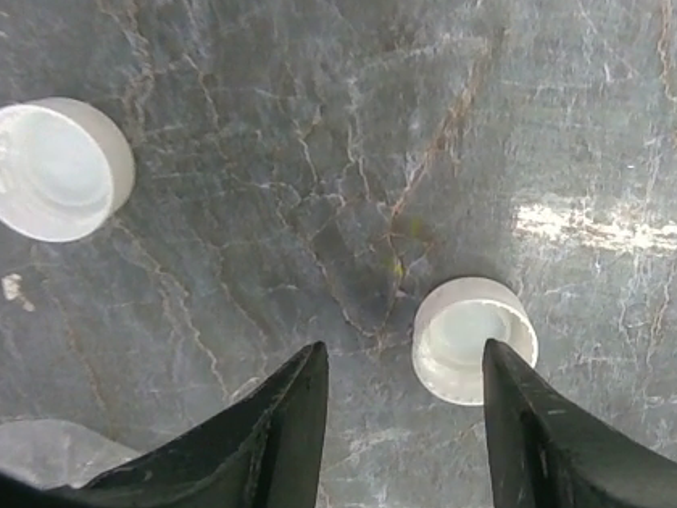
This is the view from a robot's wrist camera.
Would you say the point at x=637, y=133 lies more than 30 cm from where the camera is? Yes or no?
No.
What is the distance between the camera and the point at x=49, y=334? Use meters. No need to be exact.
0.18
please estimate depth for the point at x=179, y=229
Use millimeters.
164
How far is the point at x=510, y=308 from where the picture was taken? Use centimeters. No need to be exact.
15
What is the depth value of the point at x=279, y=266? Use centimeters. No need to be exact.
17
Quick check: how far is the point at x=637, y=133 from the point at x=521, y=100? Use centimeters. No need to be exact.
3
